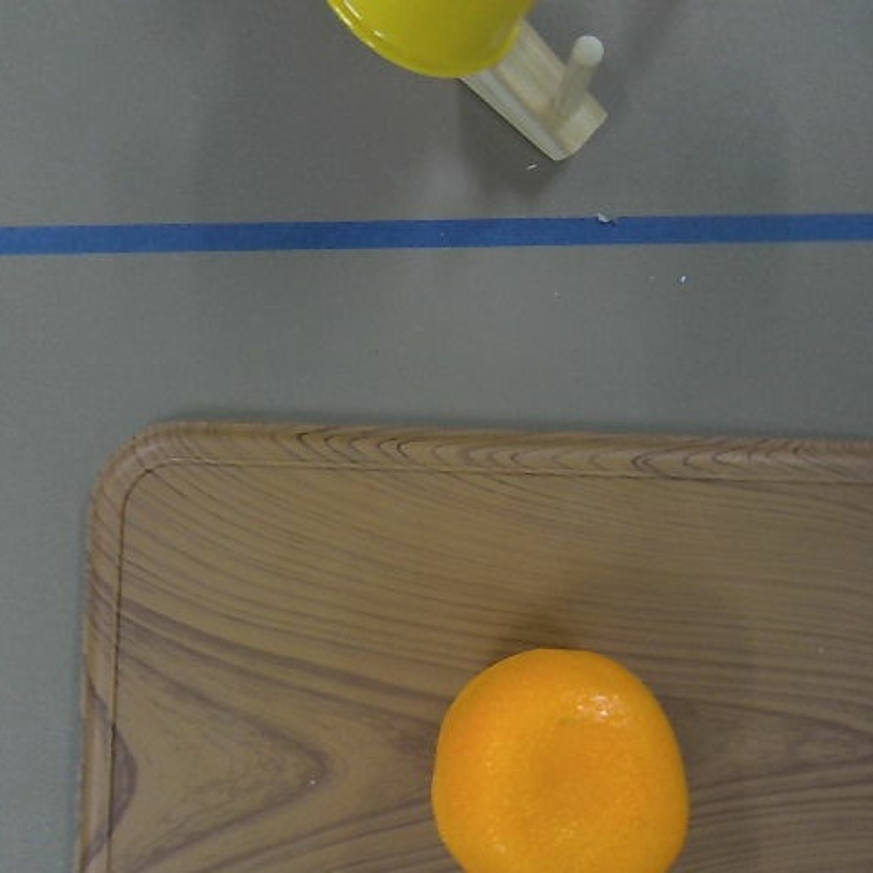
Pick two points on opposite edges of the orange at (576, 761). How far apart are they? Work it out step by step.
Physical size ~ 7.0 cm
Edge pixels: (435, 761), (681, 761)
Apparent size = 681 - 435 = 246 px
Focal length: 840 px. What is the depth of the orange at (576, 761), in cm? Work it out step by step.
Distance from the camera = focal length * physical size / apparent size = 840 * 7.0 / 246 = 23.9 cm
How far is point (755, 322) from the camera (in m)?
0.306
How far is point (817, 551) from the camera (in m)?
0.290
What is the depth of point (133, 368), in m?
0.302
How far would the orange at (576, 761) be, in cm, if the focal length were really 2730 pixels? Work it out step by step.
Distance from the camera = focal length * physical size / apparent size = 2730 * 7.0 / 246 = 77.7 cm
